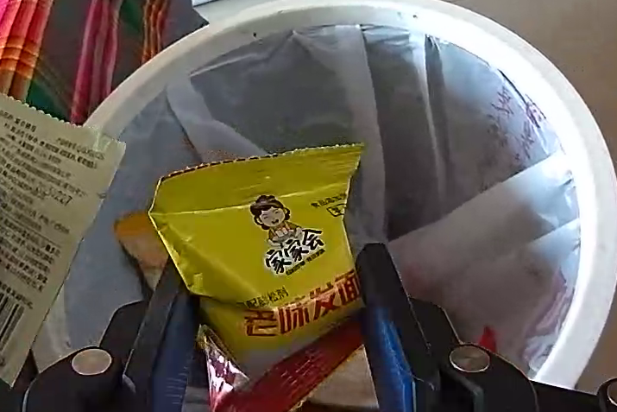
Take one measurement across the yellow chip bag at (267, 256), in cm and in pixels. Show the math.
Actual size ≈ 4.1 cm
Edge pixels: (252, 159), (283, 355)
Size in pixels = √((283 − 252)² + (355 − 159)²) = 198 px
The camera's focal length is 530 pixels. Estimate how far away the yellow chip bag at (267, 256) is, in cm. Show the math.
Depth = focal length × actual size ÷ size in pixels = 530 × 4.1 ÷ 198 = 11.0 cm
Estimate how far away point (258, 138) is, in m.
0.314
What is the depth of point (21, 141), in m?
0.148
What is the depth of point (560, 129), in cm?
18.8
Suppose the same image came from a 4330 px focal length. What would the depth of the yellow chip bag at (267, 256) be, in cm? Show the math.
Depth = focal length × actual size ÷ size in pixels = 4330 × 4.1 ÷ 198 = 89.7 cm
